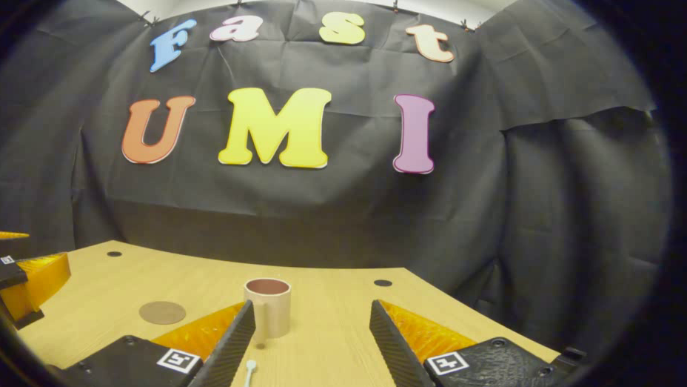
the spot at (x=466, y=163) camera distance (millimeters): 761
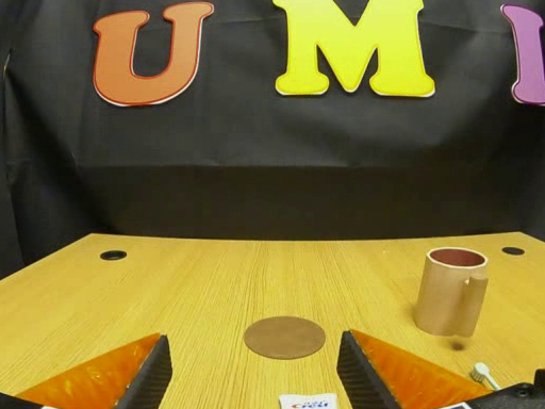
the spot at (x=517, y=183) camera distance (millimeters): 668
